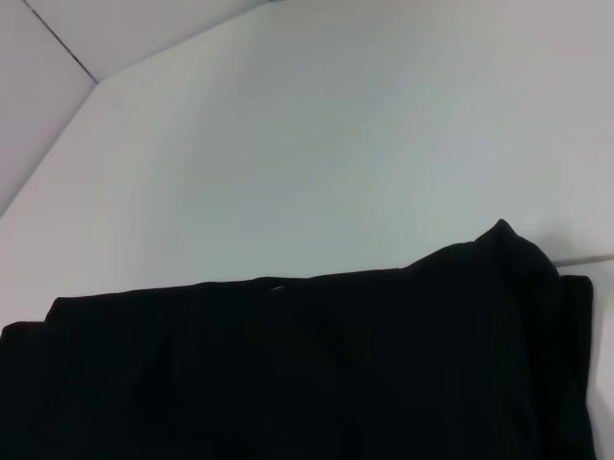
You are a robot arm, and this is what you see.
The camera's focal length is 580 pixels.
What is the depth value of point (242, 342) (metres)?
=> 0.436 m
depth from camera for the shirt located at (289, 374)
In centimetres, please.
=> 39.3 cm
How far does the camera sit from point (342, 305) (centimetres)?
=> 40.7 cm
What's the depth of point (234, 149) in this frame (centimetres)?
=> 64.7 cm
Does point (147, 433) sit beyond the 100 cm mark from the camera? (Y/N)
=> N
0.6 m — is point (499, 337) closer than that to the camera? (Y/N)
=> Y
